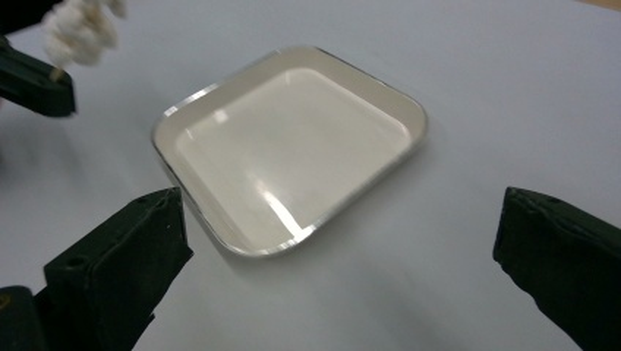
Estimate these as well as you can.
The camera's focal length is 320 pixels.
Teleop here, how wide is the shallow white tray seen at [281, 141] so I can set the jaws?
The width across the shallow white tray seen at [281, 141] works out to 0.150m.

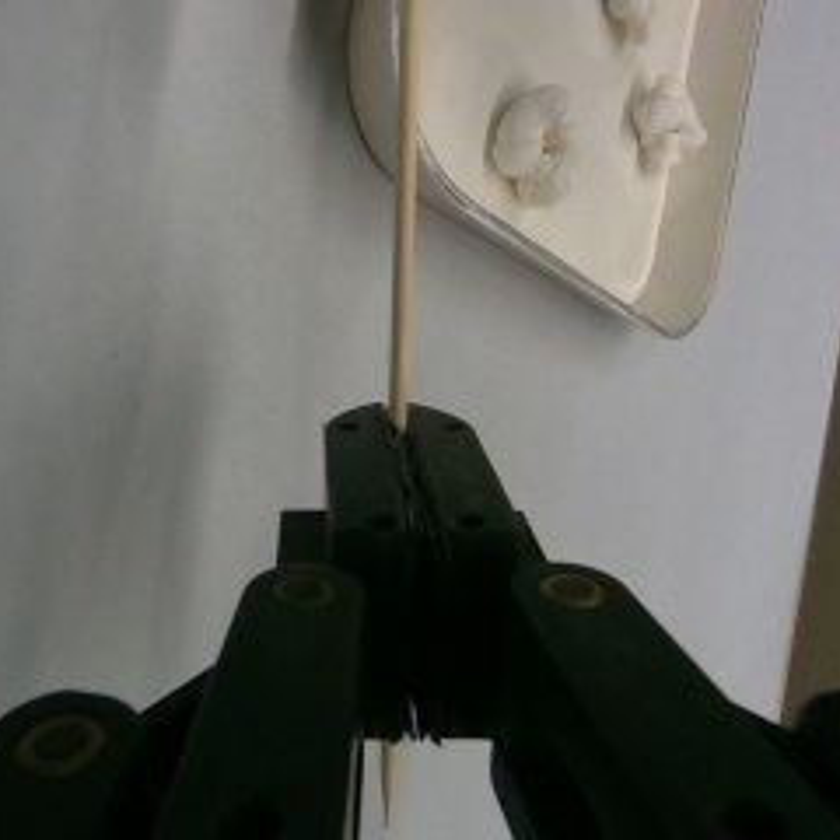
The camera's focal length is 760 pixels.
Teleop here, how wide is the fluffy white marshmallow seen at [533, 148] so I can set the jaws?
The width across the fluffy white marshmallow seen at [533, 148] works out to 0.018m.

